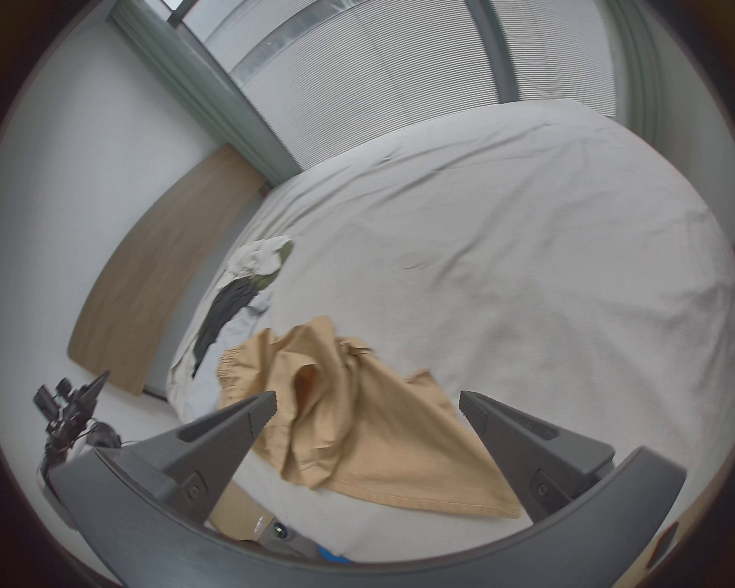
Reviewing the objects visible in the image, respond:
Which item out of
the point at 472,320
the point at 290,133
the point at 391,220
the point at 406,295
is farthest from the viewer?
the point at 290,133

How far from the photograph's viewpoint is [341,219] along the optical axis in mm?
527

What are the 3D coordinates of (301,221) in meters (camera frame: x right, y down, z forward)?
(-0.231, -0.254, 0.650)

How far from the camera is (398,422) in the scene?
18.7cm

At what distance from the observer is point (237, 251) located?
62.9cm

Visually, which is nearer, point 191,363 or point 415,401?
point 415,401

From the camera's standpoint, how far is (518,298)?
217 mm

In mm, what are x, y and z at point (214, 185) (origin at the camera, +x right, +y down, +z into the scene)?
(-899, -642, 900)

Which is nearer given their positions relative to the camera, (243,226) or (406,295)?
(406,295)

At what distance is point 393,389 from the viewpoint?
0.202m

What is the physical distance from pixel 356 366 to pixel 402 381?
0.065 meters

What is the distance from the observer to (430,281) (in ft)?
0.978

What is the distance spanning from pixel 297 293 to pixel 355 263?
15.5 cm

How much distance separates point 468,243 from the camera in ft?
0.982

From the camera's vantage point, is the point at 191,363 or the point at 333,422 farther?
the point at 191,363

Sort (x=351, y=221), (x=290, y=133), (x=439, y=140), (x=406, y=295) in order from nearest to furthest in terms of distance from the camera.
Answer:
(x=406, y=295), (x=351, y=221), (x=439, y=140), (x=290, y=133)

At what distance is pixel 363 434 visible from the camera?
0.697 feet

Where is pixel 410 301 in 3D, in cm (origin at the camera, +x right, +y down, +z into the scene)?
(6.6, 1.1, 29.7)

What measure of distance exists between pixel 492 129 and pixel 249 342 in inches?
35.74

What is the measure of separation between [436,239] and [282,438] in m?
0.387

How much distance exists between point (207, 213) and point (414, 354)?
1244 millimetres

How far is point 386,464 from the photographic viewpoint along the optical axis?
18.0 centimetres

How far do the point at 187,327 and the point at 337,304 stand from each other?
91.2cm
